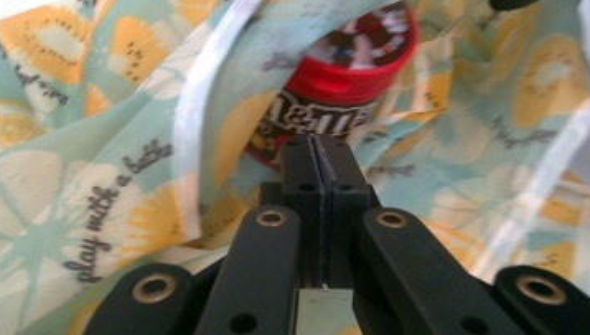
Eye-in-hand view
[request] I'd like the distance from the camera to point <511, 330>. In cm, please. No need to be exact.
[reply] About 5 cm.
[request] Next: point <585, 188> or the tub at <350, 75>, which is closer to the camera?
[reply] The tub at <350, 75>.
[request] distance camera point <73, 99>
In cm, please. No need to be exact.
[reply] About 14 cm.
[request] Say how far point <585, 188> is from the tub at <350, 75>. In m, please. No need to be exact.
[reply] About 0.18 m.
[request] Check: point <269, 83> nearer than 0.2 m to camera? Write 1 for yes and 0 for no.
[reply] 1
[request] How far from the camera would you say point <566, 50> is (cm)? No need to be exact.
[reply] About 16 cm.
